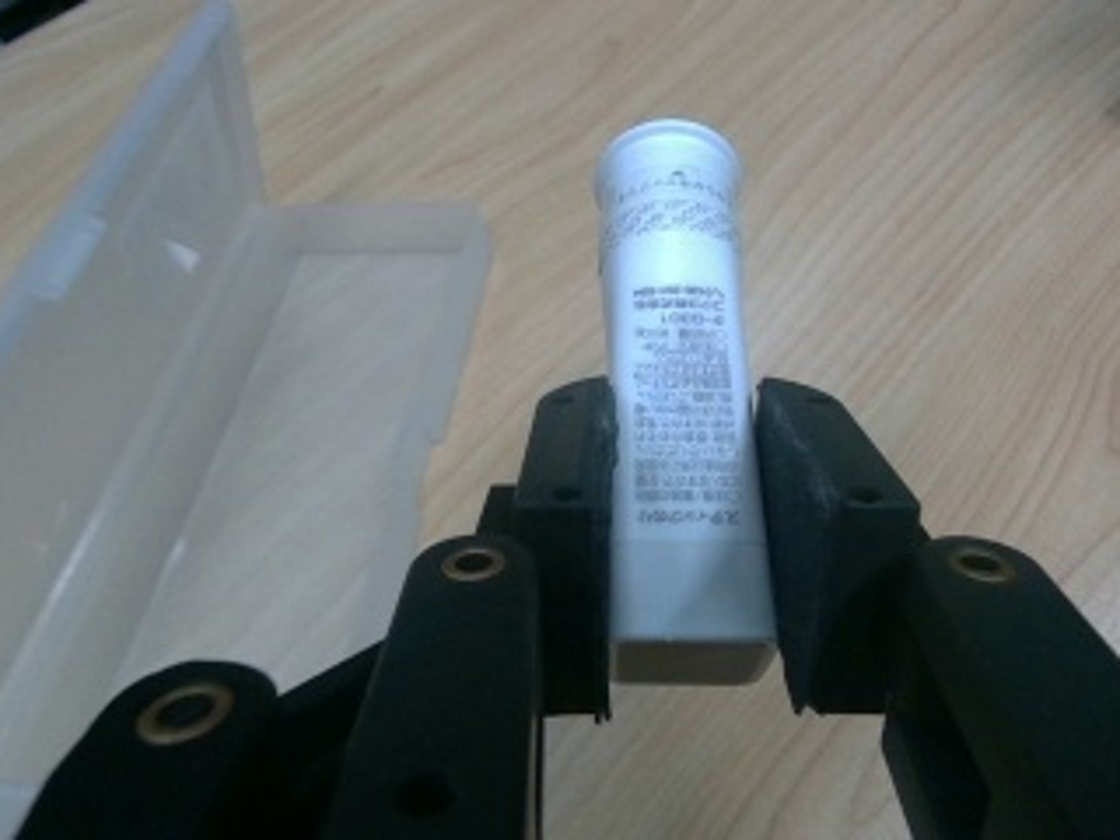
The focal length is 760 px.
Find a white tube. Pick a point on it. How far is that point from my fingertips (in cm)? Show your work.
Where the fingertips would meet: at (677, 471), depth ≈ 11.4 cm
White tube: at (691, 589), depth ≈ 9.0 cm
Forward = object depth − fingertip depth = 9.0 − 11.4 = -2.4 cm
Right of the fingertips ≈ 0.0 cm
Down from the fingertips ≈ 1.3 cm
Total distance = √(forward² + right² + down²) = √((-2.4)² + 0.0² + 1.3²) = 2.7 cm
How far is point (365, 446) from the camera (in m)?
0.210
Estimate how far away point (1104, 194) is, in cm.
22.6
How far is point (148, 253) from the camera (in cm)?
17.2
